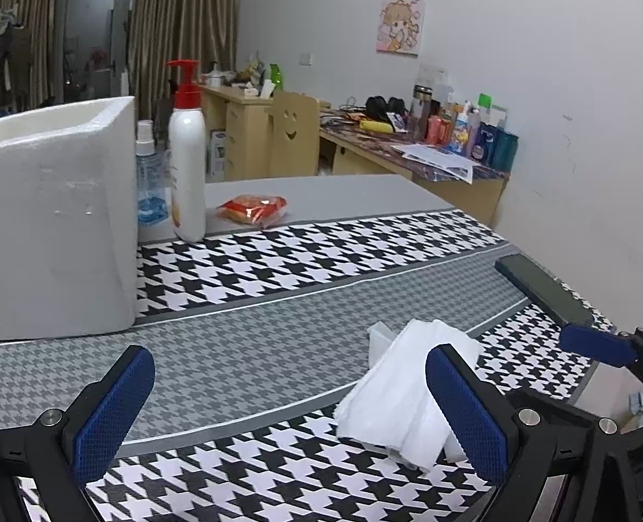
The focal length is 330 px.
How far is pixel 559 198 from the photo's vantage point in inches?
35.41

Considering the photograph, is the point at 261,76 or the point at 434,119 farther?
the point at 261,76

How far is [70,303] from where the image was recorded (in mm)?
186

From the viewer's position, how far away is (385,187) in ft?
1.977

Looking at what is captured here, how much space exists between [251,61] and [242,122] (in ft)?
5.235

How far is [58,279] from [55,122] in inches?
7.17

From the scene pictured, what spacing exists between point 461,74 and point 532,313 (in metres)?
1.171

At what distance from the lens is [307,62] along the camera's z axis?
199.8 cm

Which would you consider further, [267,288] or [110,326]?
[267,288]

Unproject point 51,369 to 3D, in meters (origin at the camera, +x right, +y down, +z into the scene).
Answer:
(-0.197, 0.084, 0.172)

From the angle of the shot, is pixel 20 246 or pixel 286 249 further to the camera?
pixel 286 249

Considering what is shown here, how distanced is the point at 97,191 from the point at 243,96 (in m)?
1.888

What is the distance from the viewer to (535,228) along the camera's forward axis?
1.005 metres

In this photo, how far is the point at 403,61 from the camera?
1334 mm

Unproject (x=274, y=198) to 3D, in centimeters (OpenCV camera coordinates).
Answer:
(-6.0, -8.0, 40.8)

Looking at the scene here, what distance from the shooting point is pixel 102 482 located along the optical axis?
0.406 feet

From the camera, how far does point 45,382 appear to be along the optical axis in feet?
0.531

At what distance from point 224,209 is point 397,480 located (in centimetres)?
35.2

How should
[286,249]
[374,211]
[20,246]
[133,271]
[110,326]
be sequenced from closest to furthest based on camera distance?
[20,246], [110,326], [133,271], [286,249], [374,211]

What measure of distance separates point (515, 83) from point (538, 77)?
4.06 inches

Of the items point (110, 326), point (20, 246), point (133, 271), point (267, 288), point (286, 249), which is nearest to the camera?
point (20, 246)

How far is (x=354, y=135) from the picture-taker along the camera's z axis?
1.015 metres

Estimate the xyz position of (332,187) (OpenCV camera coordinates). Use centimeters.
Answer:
(2.0, -12.6, 55.6)
